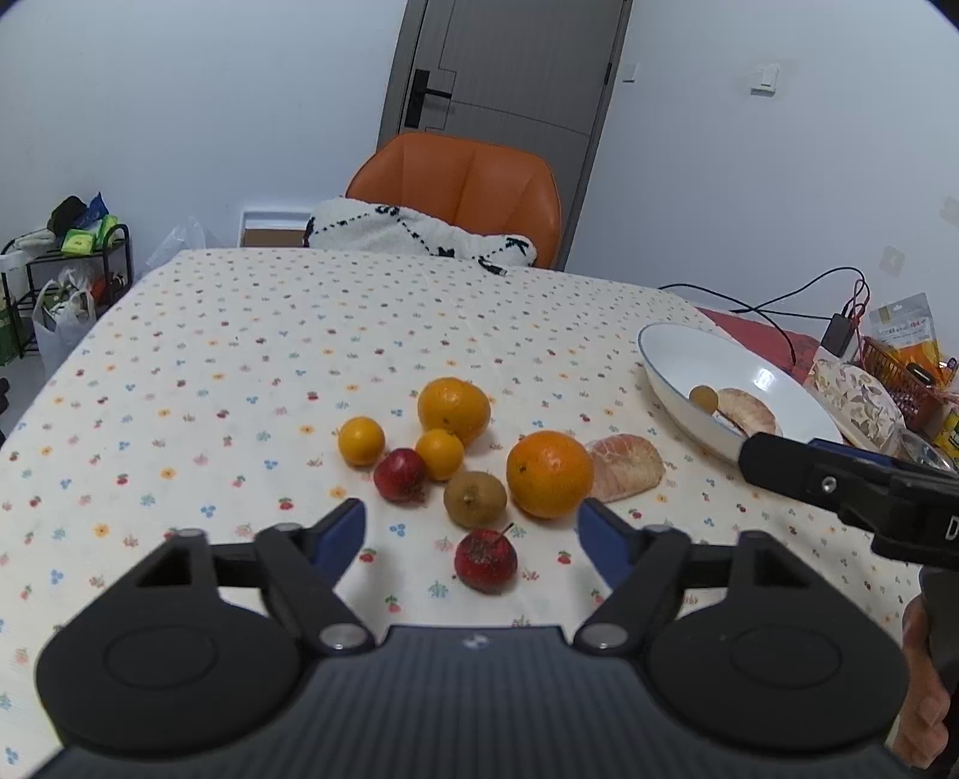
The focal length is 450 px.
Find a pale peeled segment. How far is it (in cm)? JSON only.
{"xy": [627, 464], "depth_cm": 23.7}
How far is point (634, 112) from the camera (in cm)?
134.4
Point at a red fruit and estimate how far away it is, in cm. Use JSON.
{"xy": [484, 561], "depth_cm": 16.5}
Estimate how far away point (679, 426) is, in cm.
29.8
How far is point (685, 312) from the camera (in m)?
0.57
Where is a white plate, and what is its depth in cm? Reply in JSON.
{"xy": [684, 358], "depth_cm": 37.8}
